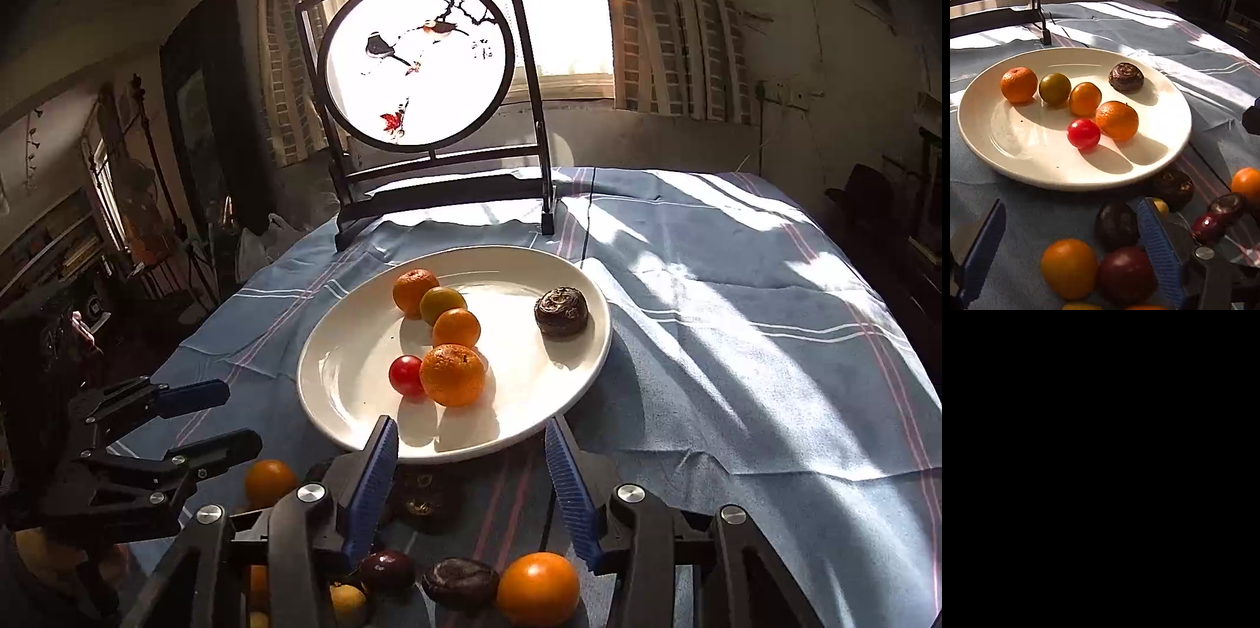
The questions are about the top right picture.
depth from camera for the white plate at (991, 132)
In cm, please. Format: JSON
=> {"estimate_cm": 26}
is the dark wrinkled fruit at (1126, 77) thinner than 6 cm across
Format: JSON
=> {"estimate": true}
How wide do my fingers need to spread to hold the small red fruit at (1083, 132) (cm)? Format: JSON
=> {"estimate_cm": 3}
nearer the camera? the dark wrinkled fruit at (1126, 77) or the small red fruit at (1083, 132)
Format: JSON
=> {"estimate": "small red fruit"}
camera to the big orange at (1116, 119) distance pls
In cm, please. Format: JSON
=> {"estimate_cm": 24}
